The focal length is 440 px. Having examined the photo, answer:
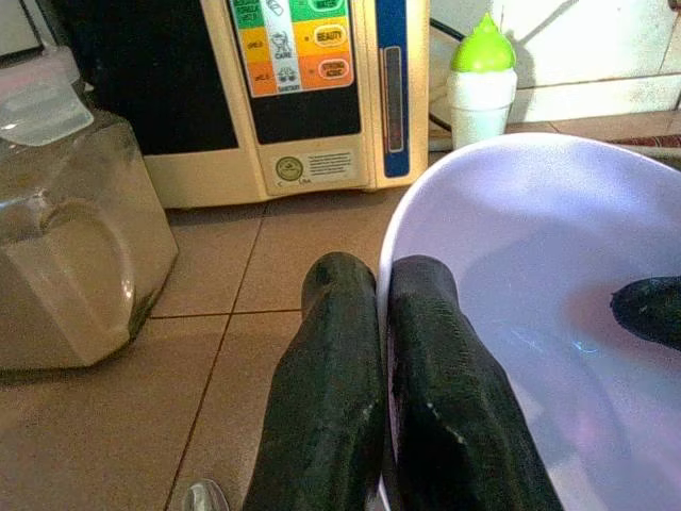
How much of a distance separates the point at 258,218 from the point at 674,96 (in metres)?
0.44

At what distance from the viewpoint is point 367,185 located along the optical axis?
1.025ft

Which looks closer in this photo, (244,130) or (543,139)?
(543,139)

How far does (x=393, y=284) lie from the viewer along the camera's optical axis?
0.09 metres

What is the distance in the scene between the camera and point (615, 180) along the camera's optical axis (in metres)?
0.14

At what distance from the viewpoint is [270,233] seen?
0.32 metres

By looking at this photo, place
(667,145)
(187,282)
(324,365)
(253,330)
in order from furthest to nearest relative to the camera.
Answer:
(667,145), (187,282), (253,330), (324,365)

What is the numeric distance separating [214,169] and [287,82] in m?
0.08

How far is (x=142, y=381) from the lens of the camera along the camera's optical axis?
8.81 inches

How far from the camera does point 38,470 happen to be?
0.19 metres

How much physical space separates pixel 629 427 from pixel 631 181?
0.266 ft

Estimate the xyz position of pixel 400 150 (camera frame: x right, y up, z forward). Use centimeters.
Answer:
(4.1, 7.6, 29.8)

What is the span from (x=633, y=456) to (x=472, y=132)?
0.27m

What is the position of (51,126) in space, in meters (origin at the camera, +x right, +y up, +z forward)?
(-0.122, 0.057, 0.180)

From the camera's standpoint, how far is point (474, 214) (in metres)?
0.14

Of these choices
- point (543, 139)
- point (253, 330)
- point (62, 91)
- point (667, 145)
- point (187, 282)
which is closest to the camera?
point (543, 139)

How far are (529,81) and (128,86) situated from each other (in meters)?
0.36

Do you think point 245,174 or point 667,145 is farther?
point 667,145

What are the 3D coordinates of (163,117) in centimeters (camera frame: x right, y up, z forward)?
(-11.8, 9.4, 28.3)

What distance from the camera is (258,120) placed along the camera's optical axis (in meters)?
0.28

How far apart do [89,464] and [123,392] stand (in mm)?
37

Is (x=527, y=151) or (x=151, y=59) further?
(x=151, y=59)

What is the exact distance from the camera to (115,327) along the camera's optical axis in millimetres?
223
